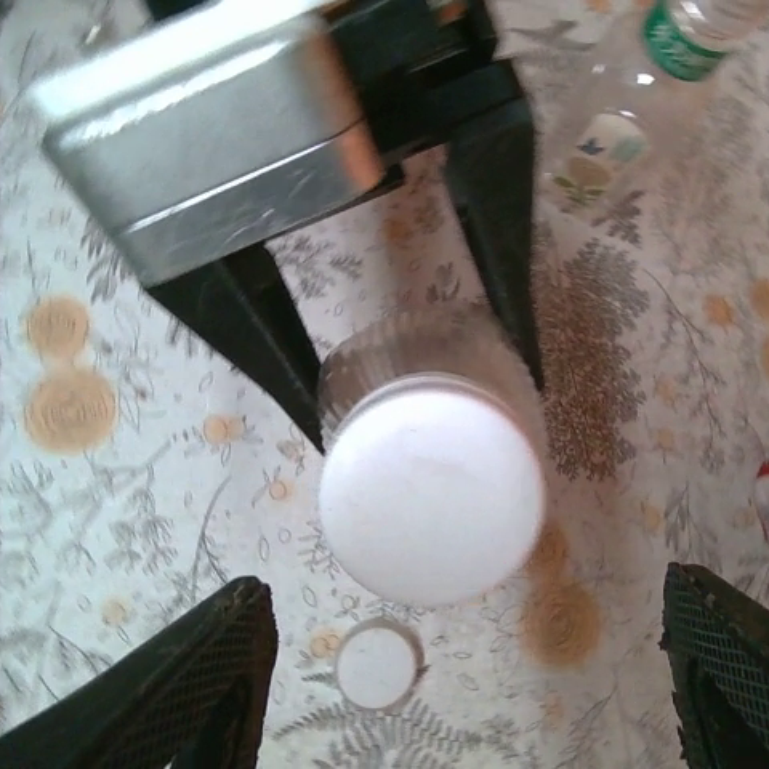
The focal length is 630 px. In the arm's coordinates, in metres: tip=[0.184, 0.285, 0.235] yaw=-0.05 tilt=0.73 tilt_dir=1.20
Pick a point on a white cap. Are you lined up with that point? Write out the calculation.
White cap: at (431, 489)
Going straight down, the gripper lands at: (452, 592)
Gap right in the image ~ -0.005 m
Gap up in the image ~ 0.017 m
Image right, in the arm's axes = (cos(yaw), sin(yaw)) = (cos(-0.05), sin(-0.05)) = (0.999, -0.050)
Image up, in the arm's axes = (-sin(yaw), cos(yaw)) = (0.050, 0.999)
Move = gap right * image right + gap up * image up = -0.005 * (0.999, -0.050) + 0.017 * (0.050, 0.999) = (-0.004, 0.017) m
Goal = tip + move = (0.184, 0.285) + (-0.004, 0.017) = (0.180, 0.302) m
Distance to move = sqrt((-0.004)**2 + 0.017**2) = 0.017 m
Lined up (within 0.02 m)? 0.017 < 0.02, so yes
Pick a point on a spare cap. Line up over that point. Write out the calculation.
Spare cap: at (378, 665)
Going straight down, the gripper lands at: (452, 592)
Gap right in the image ~ 0.016 m, after correcting for the viewing angle (in raw pixels, the point is left of the landing spot)
Gap up in the image ~ -0.054 m
Image right, in the arm's axes = (cos(yaw), sin(yaw)) = (cos(-0.05), sin(-0.05)) = (0.999, -0.050)
Image up, in the arm's axes = (-sin(yaw), cos(yaw)) = (0.050, 0.999)
Move = gap right * image right + gap up * image up = 0.016 * (0.999, -0.050) + (-0.054) * (0.050, 0.999) = (0.013, -0.055) m
Goal = tip + move = (0.184, 0.285) + (0.013, -0.055) = (0.197, 0.230) m
Distance to move = sqrt(0.013**2 + (-0.055)**2) = 0.057 m
Lined up before the move (within 0.02 m)? 0.057 >= 0.02, so no
